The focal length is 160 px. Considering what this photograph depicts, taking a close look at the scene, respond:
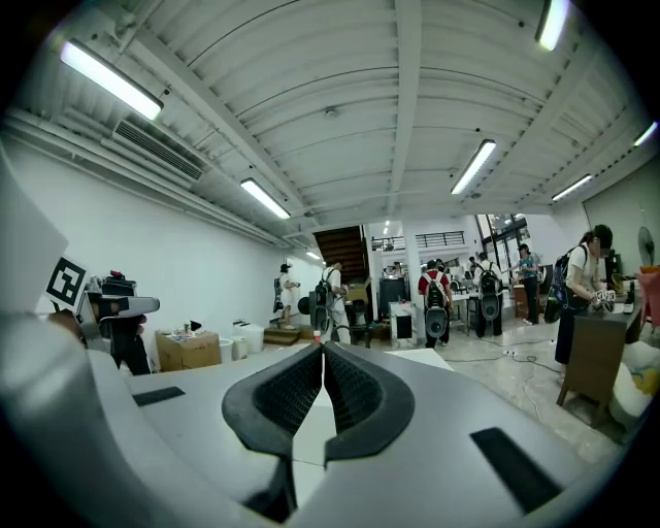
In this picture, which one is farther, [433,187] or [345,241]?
[345,241]

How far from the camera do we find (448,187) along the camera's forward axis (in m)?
2.345

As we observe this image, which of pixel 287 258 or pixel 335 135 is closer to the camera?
pixel 335 135

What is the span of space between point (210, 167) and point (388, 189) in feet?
9.319

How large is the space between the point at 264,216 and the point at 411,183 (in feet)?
9.877

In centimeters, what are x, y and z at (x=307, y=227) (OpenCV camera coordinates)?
(-52.5, -90.0, 383.9)

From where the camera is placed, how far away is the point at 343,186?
2.476 meters

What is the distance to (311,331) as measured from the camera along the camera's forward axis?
3.307 meters

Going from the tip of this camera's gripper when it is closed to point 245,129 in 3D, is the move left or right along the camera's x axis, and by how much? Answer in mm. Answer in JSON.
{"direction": "left", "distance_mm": 857}

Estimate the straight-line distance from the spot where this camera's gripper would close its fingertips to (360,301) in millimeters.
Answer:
2963

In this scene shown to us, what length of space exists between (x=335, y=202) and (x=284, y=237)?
175.9 centimetres

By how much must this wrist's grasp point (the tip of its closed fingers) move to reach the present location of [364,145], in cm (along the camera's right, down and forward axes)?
(45.0, -150.6, 153.2)

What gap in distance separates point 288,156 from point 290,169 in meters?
0.250

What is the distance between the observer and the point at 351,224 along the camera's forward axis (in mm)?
3415

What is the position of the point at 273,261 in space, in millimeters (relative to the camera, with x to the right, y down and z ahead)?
(-1549, -49, 4258)

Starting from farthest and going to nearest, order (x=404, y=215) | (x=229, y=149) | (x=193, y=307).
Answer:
(x=404, y=215), (x=193, y=307), (x=229, y=149)

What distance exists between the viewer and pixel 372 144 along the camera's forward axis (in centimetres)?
161.9

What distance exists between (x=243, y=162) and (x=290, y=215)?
114.8 cm

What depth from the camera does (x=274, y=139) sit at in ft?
4.754

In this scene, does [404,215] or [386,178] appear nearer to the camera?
[386,178]

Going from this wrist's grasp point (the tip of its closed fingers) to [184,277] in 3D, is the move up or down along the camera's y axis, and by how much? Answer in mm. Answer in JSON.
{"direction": "down", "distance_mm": 176}

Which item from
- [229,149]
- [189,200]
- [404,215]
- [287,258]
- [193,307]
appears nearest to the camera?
[229,149]

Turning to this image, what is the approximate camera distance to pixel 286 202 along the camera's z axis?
2.779 metres

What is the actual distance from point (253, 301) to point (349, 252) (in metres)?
2.798

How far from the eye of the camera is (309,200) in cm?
284.4

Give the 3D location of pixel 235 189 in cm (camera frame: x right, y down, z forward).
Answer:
(-151.4, -120.6, 218.0)

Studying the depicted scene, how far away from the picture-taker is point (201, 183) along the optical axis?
1837 millimetres
